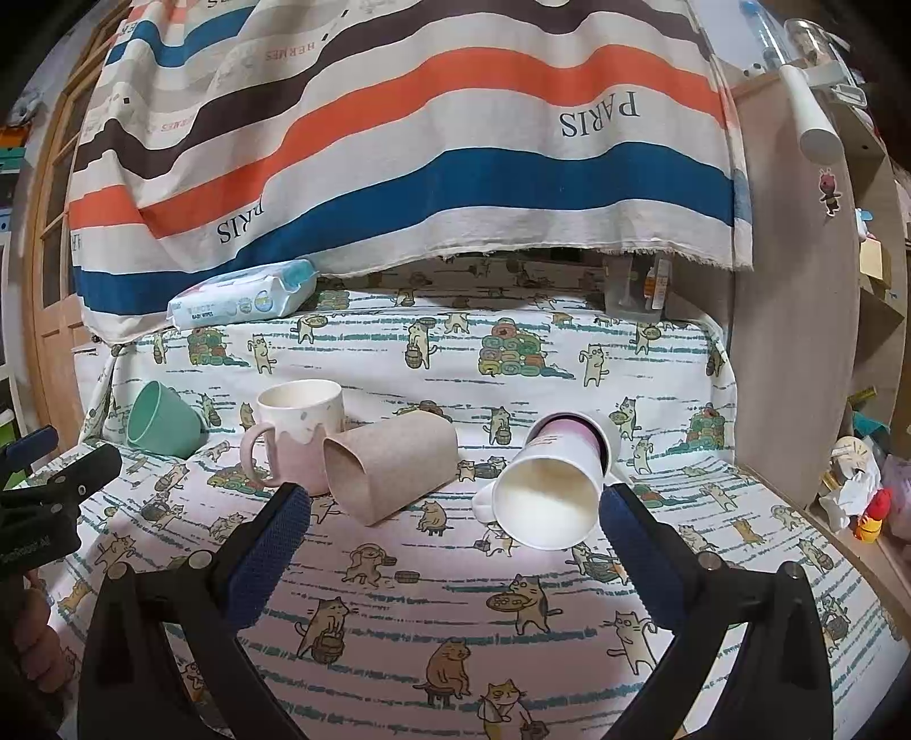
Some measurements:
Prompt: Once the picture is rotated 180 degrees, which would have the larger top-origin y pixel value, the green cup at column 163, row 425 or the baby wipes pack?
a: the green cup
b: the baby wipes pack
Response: b

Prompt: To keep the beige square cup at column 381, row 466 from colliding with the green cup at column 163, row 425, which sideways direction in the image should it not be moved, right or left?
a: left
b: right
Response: a

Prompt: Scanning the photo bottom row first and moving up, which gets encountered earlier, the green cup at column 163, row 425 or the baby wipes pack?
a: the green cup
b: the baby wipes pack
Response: a

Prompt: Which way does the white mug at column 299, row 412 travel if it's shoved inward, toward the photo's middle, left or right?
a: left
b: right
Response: b

